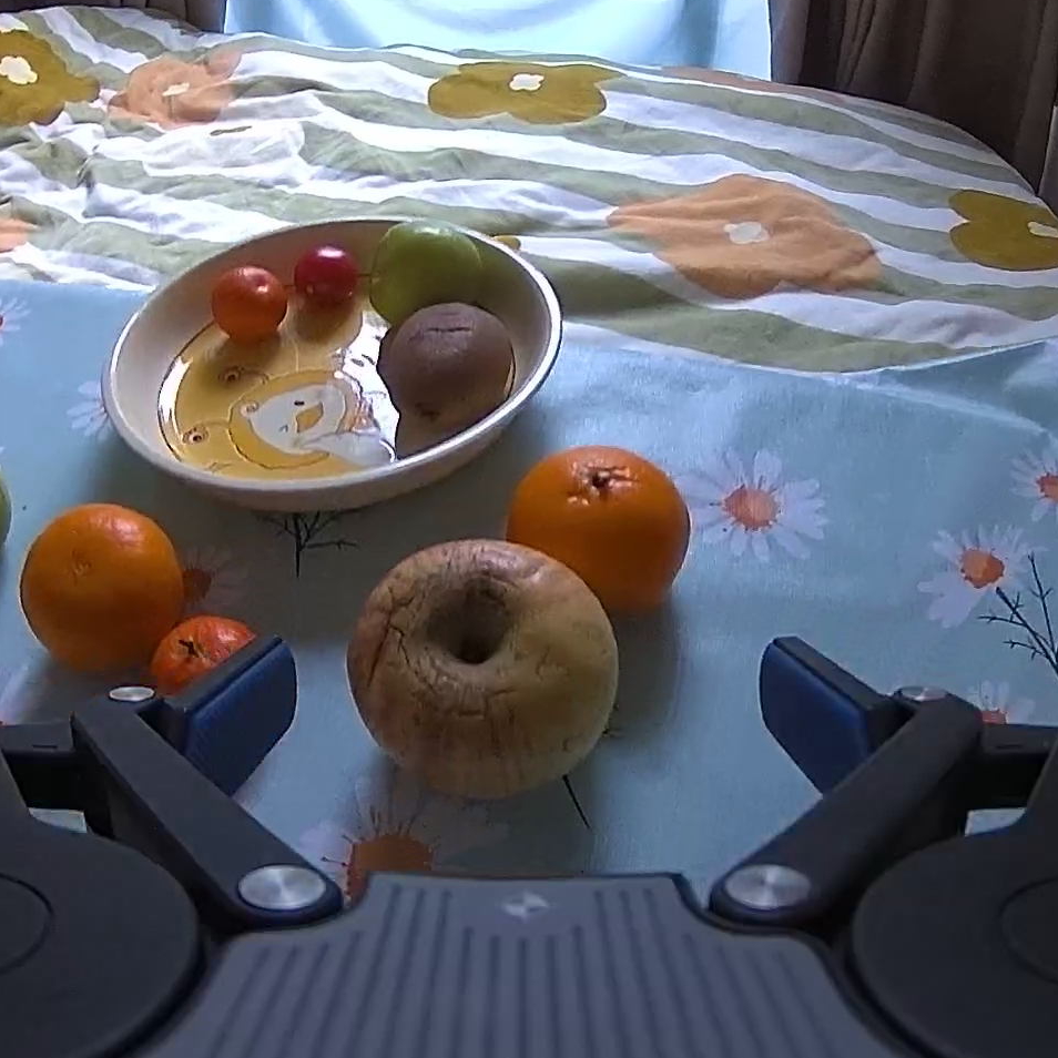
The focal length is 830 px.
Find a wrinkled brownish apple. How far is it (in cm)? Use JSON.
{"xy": [482, 664], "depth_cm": 20.4}
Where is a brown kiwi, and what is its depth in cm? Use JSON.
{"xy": [449, 359], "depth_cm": 31.9}
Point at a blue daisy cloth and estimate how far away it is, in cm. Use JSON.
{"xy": [902, 481], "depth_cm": 32.5}
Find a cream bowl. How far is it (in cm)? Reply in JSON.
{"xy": [125, 426], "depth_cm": 29.4}
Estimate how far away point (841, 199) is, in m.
0.924
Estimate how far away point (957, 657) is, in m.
0.261
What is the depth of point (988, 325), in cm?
69.3
